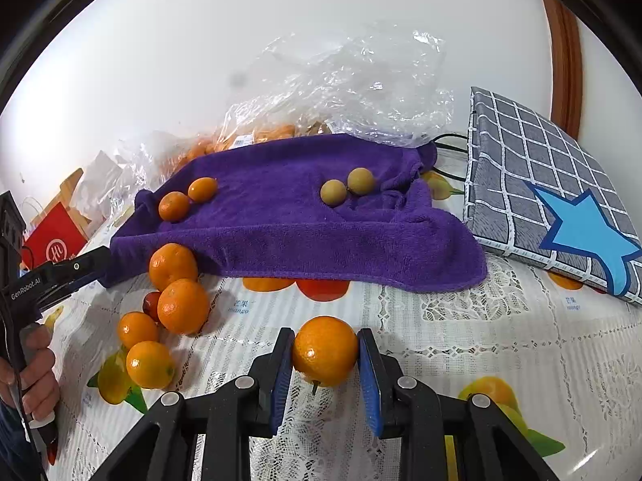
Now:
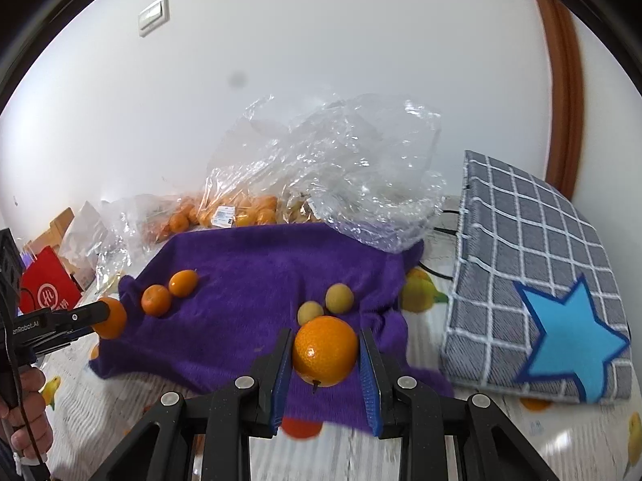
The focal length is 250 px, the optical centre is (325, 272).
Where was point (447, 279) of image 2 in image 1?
[461, 180]
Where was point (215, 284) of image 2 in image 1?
[235, 189]
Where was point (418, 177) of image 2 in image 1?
[428, 92]
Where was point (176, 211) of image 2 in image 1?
[194, 146]
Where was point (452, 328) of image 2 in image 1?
[472, 202]
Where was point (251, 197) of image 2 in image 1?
[270, 123]
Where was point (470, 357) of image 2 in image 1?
[495, 220]
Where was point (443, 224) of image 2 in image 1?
[451, 143]
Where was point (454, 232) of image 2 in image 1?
[463, 149]
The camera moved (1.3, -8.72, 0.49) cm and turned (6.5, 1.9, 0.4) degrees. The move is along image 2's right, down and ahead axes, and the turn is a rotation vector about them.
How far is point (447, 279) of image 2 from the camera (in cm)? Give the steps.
In image 1: (461, 180)
Lens distortion: too large to triangulate
Estimated depth ≈ 25.8 cm
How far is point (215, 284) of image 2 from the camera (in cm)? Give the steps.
In image 1: (235, 189)
Lens distortion: too large to triangulate
Estimated depth ≈ 29.2 cm
